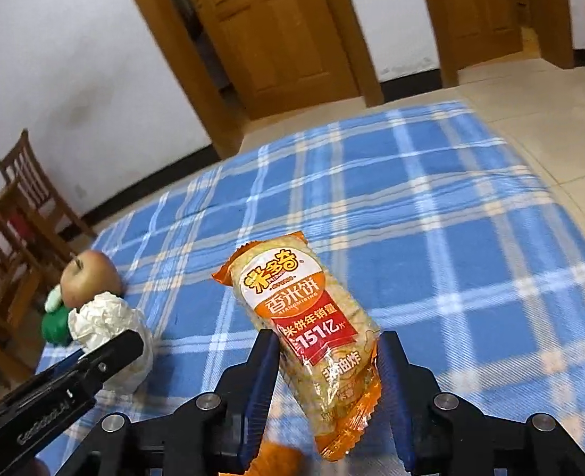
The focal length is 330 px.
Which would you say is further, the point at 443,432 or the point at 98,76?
the point at 98,76

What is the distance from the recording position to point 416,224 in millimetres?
216

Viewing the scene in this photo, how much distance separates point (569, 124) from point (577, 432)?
151.1 cm

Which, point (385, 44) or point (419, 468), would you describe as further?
point (385, 44)

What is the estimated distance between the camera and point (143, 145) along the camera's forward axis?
1.83 m

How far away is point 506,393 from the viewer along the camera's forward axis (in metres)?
0.12

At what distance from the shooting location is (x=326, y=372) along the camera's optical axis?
105mm

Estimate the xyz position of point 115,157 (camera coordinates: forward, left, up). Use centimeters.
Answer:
(187.1, 115.5, 52.2)

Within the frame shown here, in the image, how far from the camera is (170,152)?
187.5cm

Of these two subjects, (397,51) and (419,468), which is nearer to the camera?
(419,468)

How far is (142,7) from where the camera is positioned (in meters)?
1.25

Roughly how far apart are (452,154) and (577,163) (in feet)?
3.56

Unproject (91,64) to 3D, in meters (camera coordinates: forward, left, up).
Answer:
(1.429, 1.174, 0.987)

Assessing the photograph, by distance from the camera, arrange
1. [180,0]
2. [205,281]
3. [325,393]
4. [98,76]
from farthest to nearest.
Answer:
[180,0]
[98,76]
[205,281]
[325,393]

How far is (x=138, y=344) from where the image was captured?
18.5 centimetres

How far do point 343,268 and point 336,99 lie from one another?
1.90 m

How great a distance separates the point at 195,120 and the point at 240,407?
74.51 inches

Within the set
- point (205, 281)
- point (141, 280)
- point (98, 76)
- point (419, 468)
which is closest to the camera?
point (419, 468)

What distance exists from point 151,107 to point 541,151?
75.97 inches

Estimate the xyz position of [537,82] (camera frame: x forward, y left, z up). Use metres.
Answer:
(1.295, -1.316, 0.895)

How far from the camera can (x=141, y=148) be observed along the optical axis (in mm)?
1842

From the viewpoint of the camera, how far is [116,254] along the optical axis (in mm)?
384

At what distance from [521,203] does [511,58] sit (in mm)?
2245
